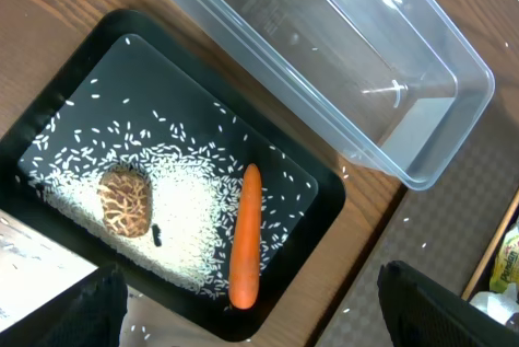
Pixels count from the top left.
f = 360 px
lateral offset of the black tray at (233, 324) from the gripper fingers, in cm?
left by 2.0

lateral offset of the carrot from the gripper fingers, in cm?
left by 0.8

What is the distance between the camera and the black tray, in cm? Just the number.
35.1

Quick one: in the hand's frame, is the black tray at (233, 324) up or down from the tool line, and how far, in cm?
down by 23.3

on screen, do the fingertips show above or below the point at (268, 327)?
above

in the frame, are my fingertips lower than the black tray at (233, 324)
no

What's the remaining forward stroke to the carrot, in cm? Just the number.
19.0

